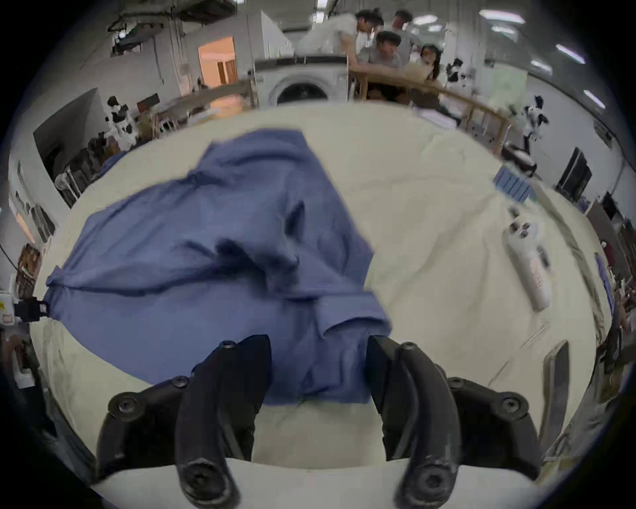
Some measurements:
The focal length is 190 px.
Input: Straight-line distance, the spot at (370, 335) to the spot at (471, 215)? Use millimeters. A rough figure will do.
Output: 212 mm.
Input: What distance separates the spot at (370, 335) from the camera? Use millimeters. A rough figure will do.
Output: 138 mm.
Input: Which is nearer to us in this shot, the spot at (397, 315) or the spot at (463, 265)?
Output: The spot at (397, 315).
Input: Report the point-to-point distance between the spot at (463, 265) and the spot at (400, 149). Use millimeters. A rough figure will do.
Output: 255 mm.
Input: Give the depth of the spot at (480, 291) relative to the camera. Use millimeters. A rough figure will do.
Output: 137 mm.
